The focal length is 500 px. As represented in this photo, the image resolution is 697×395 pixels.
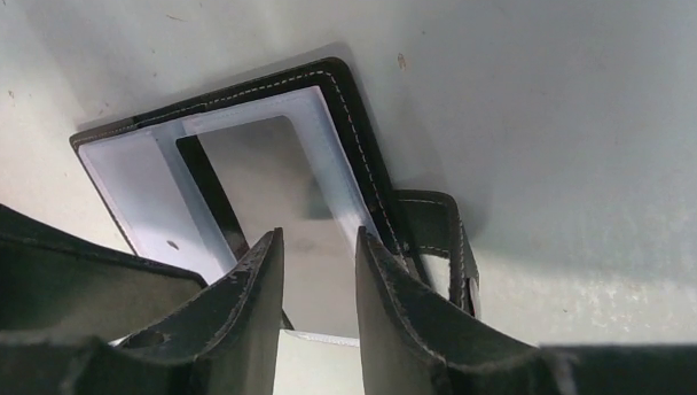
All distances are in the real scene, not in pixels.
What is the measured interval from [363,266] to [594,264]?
56mm

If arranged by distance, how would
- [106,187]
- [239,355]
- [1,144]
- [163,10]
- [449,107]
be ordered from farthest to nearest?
[1,144]
[106,187]
[163,10]
[449,107]
[239,355]

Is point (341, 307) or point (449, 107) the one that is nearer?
point (449, 107)

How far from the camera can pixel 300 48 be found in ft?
0.434

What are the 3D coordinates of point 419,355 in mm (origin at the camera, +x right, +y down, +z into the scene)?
(9, 20, 64)

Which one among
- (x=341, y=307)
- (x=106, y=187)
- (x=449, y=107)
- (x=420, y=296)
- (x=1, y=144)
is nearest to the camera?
(x=420, y=296)

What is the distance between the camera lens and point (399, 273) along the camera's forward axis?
0.107 metres

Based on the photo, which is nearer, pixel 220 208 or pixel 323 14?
pixel 323 14

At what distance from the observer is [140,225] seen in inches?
8.31

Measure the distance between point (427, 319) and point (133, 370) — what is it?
5.5 cm

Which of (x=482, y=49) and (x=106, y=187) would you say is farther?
(x=106, y=187)

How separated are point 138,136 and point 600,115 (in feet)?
0.496

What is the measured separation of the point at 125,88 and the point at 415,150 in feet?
0.389

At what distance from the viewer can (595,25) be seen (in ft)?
0.312

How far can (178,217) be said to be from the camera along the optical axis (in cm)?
19.2

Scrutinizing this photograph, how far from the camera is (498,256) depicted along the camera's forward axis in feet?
0.447

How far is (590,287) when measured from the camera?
0.416ft

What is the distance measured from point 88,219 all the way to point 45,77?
0.086 metres

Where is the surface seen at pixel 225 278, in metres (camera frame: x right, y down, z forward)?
(-0.026, 0.017, 0.103)

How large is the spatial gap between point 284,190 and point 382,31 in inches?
2.34

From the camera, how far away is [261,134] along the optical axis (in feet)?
0.487

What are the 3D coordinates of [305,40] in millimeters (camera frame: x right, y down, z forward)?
(-12, -42, 130)

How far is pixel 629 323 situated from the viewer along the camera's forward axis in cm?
12.7
